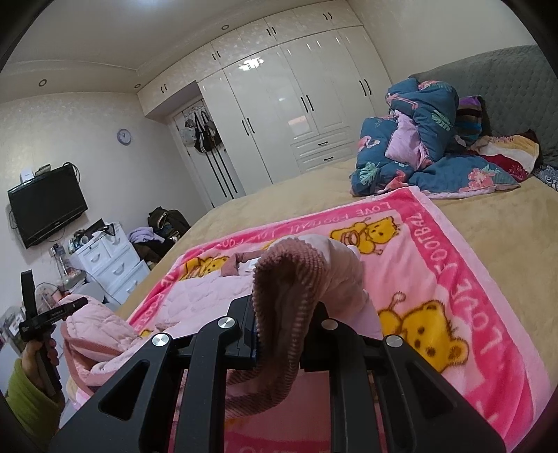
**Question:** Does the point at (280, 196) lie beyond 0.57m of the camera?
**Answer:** Yep

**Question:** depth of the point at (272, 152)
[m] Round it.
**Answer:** 2.6

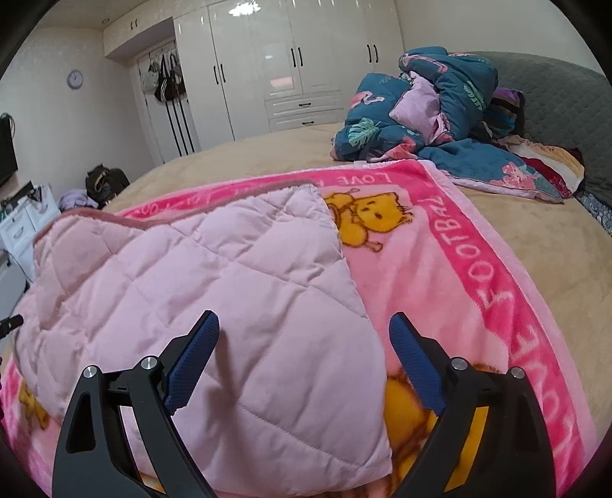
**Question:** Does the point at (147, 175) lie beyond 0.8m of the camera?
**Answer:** Yep

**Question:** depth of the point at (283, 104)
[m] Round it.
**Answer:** 2.1

